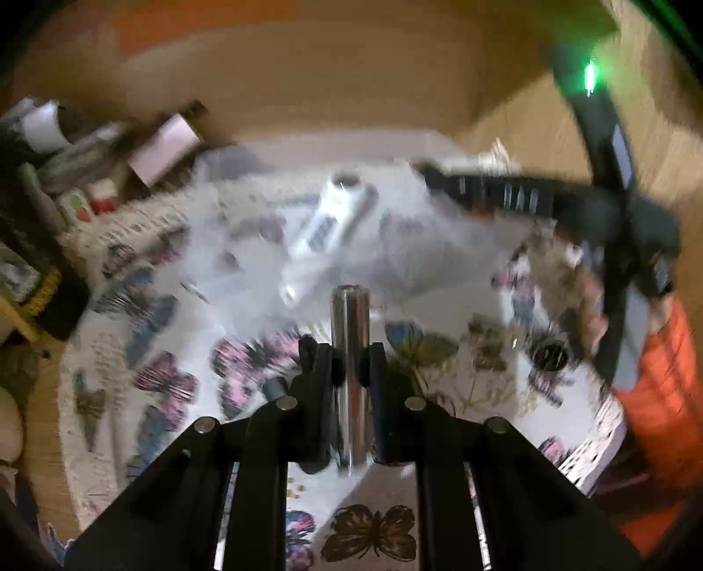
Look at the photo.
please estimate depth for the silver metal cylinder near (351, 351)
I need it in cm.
About 11 cm.
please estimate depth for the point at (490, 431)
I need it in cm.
About 6 cm.
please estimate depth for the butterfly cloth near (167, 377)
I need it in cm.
About 14 cm.
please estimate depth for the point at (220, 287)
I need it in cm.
About 12 cm.
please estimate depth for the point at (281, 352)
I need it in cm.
About 17 cm.
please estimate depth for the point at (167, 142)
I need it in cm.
About 19 cm.
